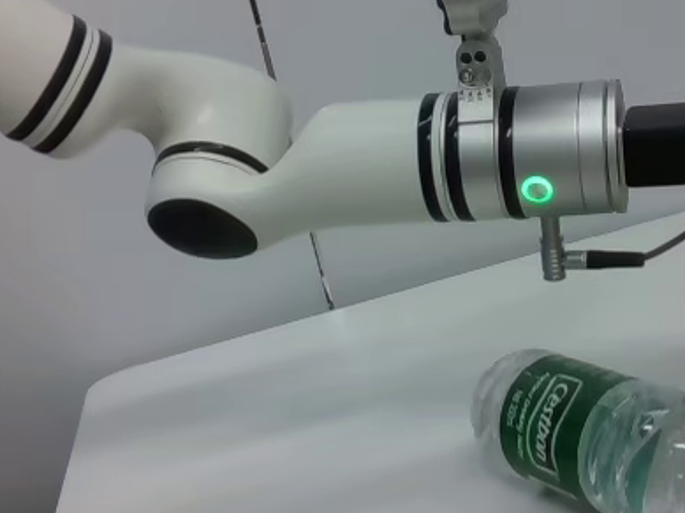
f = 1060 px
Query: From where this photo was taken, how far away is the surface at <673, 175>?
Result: That's 43.1 cm.
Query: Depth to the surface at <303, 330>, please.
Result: Depth: 82.4 cm.
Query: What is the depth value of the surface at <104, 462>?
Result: Around 67.1 cm.
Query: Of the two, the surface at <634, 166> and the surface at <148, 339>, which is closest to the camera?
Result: The surface at <634, 166> is closer.
